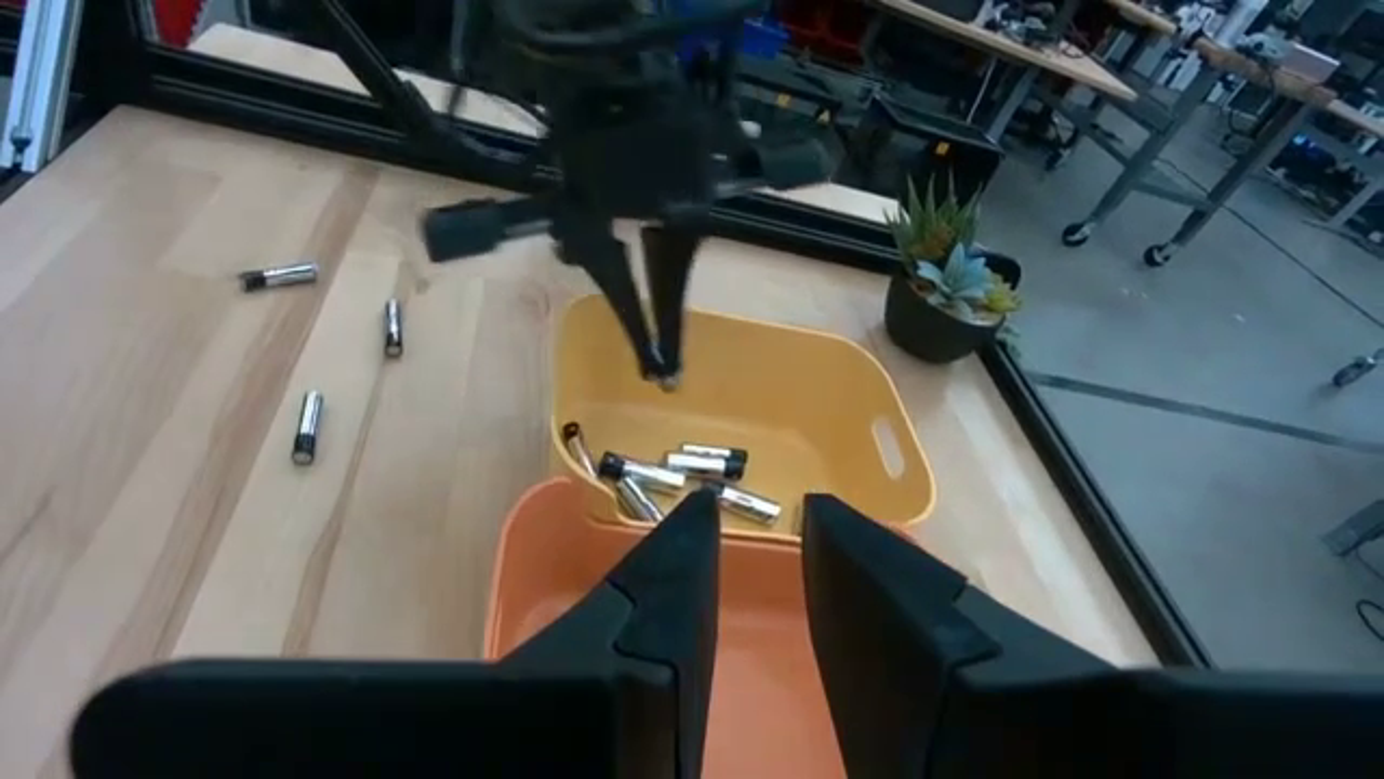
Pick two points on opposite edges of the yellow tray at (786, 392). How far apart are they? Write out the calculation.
Actual size: about 20.8 cm
Edges: (554, 404), (917, 443)
Size in the image = sqrt((917 - 554)^2 + (443 - 404)^2) = 365 px
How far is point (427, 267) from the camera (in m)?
0.484
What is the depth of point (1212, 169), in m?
3.801
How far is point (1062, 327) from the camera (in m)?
2.652
